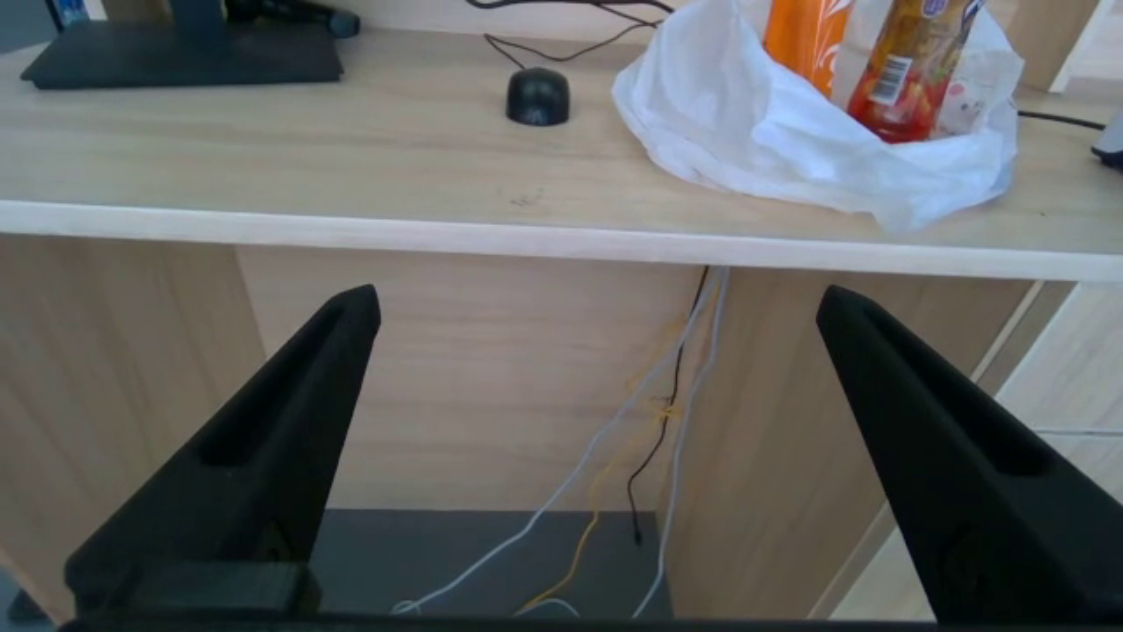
Q1. To pick up the black mouse near (536, 88), how wide is it across? Use a full sentence.
A1. Measured across, the black mouse near (536, 88) comes to 1.9 inches.

Q2. Kindly provide the distance between the white bag near (734, 123) and the black mouse near (536, 88). Use a full sentence.
A2. As the crow flies, the white bag near (734, 123) to the black mouse near (536, 88) is 7.1 inches.

Q3. ok so the black monitor stand near (200, 51) and the white bag near (734, 123), which one is further away from the camera in this shot
Use a full sentence.
A3. Depth comparison of the black monitor stand near (200, 51) and the white bag near (734, 123): the farther is the black monitor stand.

